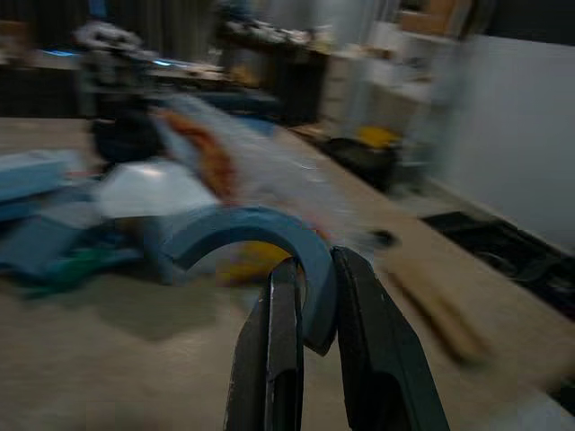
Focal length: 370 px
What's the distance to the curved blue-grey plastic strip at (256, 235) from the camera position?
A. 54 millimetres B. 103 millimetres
B

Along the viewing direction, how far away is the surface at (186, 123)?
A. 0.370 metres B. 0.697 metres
A

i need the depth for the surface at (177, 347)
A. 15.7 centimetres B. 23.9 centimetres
B

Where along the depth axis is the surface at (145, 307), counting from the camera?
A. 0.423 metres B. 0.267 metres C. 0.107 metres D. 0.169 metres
B

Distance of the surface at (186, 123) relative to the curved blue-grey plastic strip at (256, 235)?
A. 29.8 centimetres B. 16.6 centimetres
A

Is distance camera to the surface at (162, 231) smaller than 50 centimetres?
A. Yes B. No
A

